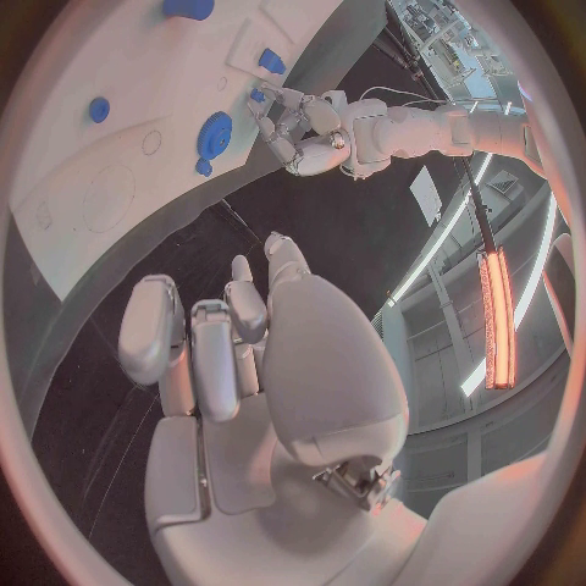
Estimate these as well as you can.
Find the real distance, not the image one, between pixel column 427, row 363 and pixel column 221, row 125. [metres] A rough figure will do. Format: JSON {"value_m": 3.20}
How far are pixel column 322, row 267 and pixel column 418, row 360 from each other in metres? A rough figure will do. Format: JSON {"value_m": 2.52}
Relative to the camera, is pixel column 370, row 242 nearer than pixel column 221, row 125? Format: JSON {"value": false}
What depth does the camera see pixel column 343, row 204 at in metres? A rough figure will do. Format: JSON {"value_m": 0.93}
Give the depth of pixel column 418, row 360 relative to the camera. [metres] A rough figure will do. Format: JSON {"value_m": 2.19}
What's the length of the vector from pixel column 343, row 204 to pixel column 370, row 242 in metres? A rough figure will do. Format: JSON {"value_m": 0.26}
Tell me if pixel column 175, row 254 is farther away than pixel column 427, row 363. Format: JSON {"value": false}
